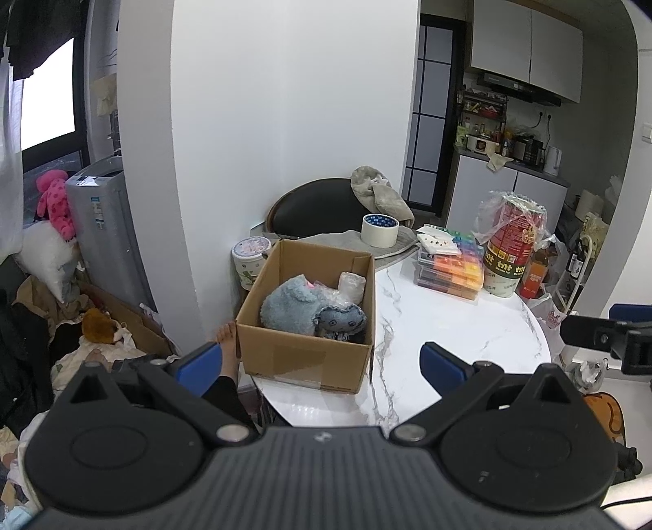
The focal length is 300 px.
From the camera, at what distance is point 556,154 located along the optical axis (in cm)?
175.9

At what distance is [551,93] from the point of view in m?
1.513

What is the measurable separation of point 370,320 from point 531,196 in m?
2.287

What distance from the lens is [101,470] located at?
0.038 meters

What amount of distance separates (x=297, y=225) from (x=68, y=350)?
4.301ft

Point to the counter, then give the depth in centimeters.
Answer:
(440, 326), 48.1 centimeters

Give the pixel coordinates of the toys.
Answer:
(294, 309)

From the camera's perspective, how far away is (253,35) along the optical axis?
0.702 meters

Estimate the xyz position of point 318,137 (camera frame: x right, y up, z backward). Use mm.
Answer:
(-8, 518, -1082)

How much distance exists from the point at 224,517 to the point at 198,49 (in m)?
0.820

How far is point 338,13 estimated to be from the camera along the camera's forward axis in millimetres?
789

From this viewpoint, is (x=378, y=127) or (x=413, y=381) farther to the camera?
(x=378, y=127)

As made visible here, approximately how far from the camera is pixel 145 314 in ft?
3.711

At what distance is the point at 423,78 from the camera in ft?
7.098

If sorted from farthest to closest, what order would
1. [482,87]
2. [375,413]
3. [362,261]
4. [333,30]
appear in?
1. [482,87]
2. [333,30]
3. [362,261]
4. [375,413]

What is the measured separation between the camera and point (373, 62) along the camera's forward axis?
0.870 metres

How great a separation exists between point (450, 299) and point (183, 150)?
685mm

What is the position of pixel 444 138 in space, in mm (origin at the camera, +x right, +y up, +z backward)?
(1107, 1199, -2366)

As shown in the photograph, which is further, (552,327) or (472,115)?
(472,115)
